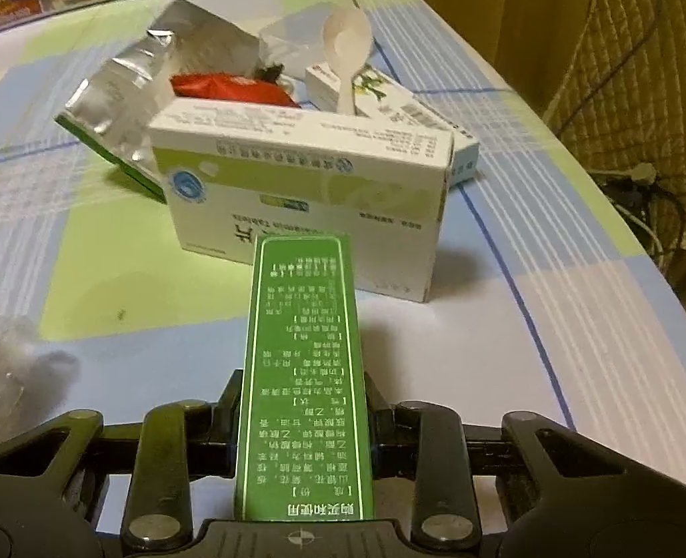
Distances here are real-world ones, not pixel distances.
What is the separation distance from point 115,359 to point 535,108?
0.96 metres

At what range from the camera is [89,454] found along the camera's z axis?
7.4 centimetres

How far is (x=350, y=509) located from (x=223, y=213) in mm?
153

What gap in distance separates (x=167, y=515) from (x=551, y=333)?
188 millimetres

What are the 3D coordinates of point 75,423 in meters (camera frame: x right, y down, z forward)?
(-0.049, 0.027, 0.080)

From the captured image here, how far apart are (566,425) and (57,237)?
269 millimetres

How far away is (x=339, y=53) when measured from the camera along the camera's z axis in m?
0.31

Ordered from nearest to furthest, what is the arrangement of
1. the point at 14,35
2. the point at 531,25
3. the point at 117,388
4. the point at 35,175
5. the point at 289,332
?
the point at 289,332 → the point at 117,388 → the point at 35,175 → the point at 14,35 → the point at 531,25

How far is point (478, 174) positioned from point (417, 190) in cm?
12.1

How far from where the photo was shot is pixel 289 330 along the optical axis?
0.11 metres

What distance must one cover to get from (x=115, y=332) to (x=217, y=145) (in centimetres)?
9.6

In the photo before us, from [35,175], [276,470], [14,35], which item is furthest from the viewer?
[14,35]

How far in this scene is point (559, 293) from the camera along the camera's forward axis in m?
0.22

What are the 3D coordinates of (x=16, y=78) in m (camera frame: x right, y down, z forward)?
(-0.315, -0.194, 0.376)

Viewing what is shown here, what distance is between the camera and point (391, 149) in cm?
17.0

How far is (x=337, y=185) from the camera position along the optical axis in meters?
0.18

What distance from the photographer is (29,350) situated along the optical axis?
7.70 inches

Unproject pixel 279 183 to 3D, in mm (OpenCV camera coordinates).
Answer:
(-24, -36, 187)

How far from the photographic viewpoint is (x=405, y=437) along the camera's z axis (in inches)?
3.72

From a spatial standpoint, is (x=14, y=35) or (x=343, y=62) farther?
(x=14, y=35)

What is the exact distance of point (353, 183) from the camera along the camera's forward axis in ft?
0.58

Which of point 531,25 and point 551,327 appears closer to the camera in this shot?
point 551,327

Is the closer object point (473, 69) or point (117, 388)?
point (117, 388)
